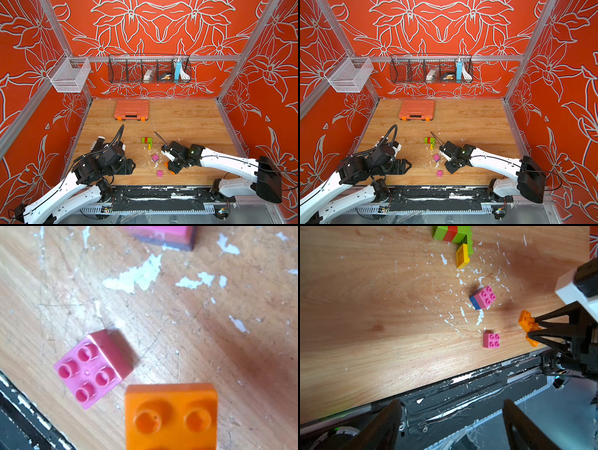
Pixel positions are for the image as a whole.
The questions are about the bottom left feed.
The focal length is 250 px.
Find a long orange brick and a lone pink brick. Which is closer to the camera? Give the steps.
Long orange brick: pixel (170, 431), depth ≈ 8.3 cm
Lone pink brick: pixel (91, 367), depth ≈ 14.3 cm
Comparison: 8.3 < 14.3
Answer: long orange brick
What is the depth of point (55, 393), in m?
0.172
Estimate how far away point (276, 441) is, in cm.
15.4
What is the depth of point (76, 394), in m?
0.142
